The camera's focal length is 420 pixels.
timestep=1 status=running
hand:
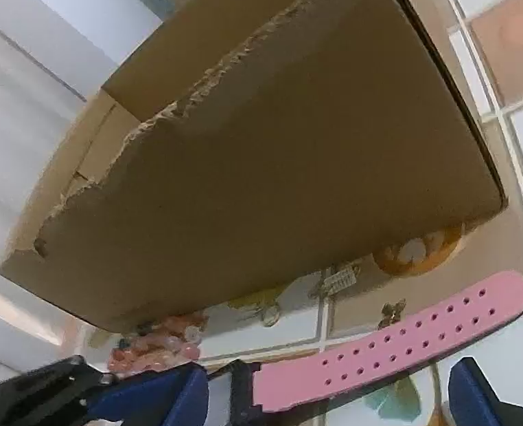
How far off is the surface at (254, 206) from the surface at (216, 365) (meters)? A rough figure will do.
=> 0.10
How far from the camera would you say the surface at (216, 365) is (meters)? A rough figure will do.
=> 0.22
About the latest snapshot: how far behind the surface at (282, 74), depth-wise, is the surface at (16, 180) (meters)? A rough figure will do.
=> 1.24
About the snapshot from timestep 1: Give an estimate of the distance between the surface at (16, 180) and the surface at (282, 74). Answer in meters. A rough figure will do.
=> 1.54
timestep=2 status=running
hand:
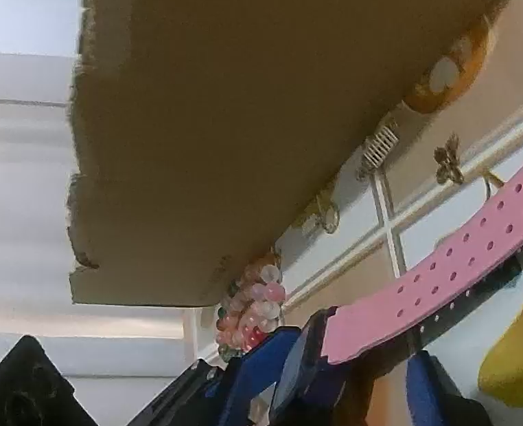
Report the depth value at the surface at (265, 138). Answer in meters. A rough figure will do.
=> 0.15
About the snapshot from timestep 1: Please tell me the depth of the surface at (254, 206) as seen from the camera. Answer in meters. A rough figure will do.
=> 0.17
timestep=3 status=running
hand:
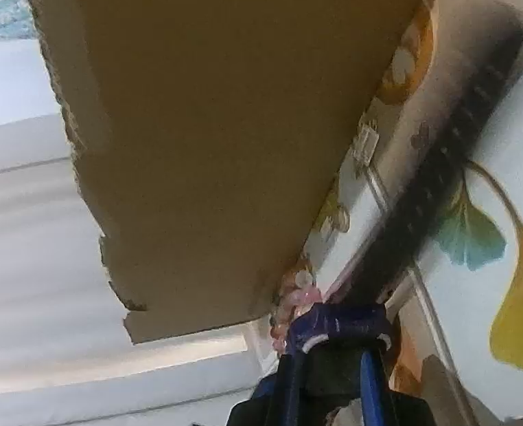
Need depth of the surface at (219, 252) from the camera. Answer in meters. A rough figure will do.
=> 0.22
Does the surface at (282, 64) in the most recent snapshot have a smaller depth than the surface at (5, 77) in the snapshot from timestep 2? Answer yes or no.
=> yes
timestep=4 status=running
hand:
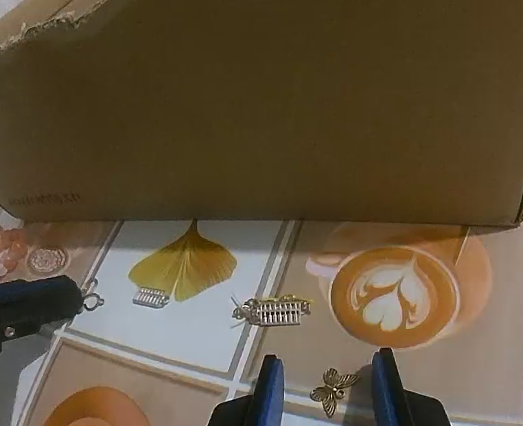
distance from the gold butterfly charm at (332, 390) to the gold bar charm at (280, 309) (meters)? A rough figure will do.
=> 0.04
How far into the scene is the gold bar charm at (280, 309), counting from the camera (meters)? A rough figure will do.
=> 0.15
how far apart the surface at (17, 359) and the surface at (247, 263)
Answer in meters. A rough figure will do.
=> 0.13
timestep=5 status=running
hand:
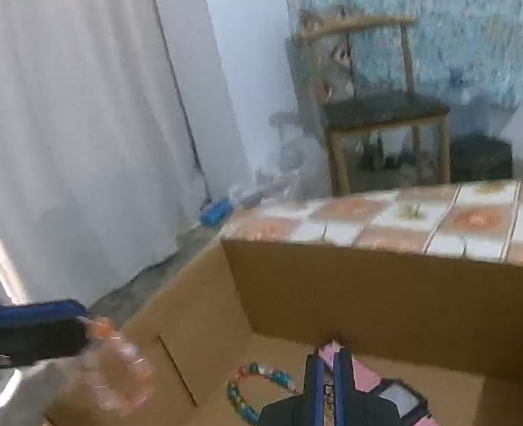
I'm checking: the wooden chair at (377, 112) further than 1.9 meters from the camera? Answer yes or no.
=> no
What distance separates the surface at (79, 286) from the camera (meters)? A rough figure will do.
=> 1.42
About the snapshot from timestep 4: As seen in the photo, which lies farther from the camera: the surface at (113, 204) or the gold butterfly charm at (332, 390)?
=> surface at (113, 204)
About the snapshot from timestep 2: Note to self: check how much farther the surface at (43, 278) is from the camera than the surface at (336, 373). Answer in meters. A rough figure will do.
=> 1.18
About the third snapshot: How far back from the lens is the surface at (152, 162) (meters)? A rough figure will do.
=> 0.15
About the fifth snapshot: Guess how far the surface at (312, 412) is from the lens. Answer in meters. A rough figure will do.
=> 0.09
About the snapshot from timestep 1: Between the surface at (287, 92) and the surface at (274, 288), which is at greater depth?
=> surface at (274, 288)
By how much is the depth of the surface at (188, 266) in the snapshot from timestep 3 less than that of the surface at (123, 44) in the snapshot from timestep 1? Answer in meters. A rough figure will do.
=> 1.43
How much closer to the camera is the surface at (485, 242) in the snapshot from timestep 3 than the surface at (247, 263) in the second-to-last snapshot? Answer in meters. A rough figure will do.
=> 0.07
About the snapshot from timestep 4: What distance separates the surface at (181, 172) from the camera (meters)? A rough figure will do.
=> 0.17
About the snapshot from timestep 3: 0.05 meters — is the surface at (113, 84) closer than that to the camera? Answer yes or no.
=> no
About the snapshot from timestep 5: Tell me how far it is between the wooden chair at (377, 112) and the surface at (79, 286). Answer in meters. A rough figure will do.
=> 1.19
